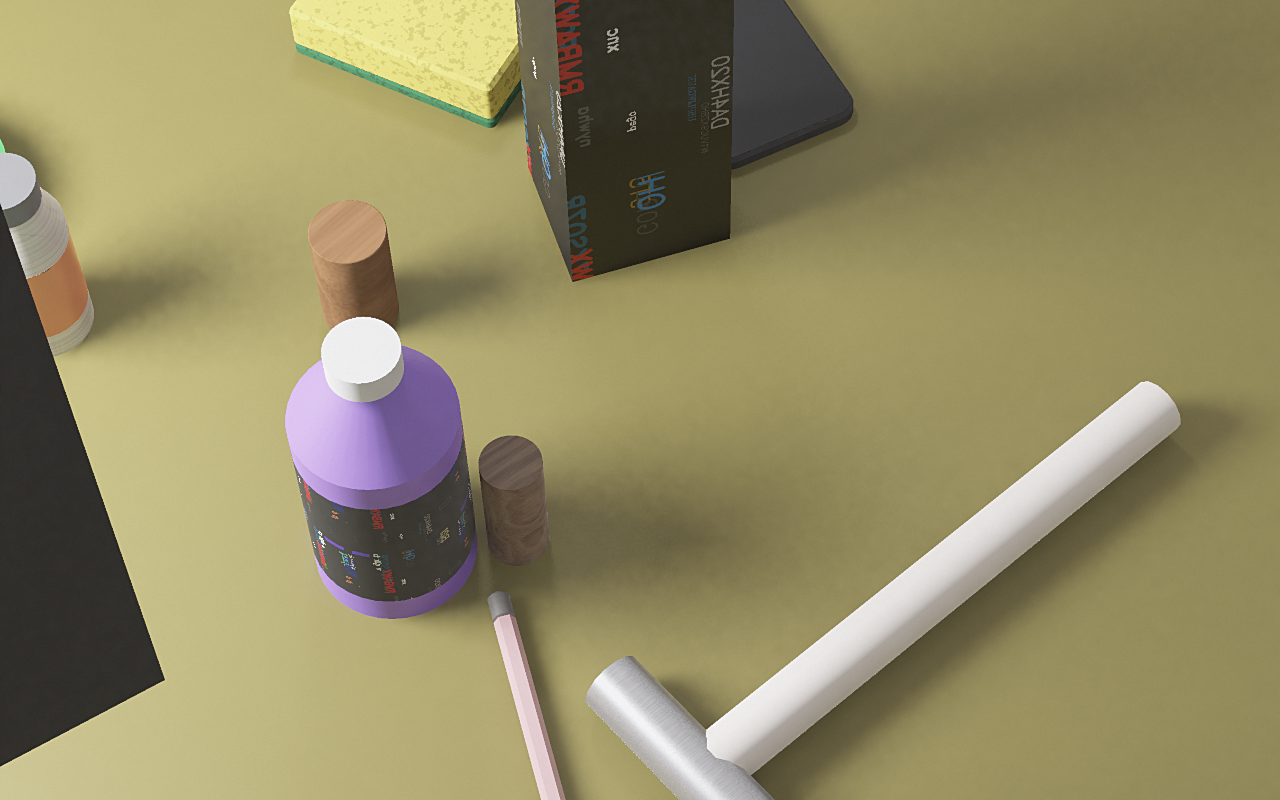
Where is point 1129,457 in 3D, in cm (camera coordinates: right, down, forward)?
(20.5, 2.4, 117.3)

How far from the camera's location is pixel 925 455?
119.6 cm

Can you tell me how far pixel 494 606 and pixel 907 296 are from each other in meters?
0.239

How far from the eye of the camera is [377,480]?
1.070 m

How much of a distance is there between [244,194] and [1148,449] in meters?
0.423

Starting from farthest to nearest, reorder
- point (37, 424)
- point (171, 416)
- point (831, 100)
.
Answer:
point (831, 100)
point (171, 416)
point (37, 424)

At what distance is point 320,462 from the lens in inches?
42.22

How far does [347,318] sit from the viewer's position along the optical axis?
1219 millimetres

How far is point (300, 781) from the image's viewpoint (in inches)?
44.02

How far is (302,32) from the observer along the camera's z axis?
130.7 centimetres

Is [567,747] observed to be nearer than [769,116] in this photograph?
Yes

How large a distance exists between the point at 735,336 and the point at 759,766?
0.214 m

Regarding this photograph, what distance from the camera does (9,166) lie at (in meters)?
1.163

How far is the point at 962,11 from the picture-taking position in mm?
1331

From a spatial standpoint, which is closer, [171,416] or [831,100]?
[171,416]

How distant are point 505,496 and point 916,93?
31.5 centimetres

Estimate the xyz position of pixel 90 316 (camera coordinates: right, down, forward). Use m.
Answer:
(-0.243, -0.037, 1.236)
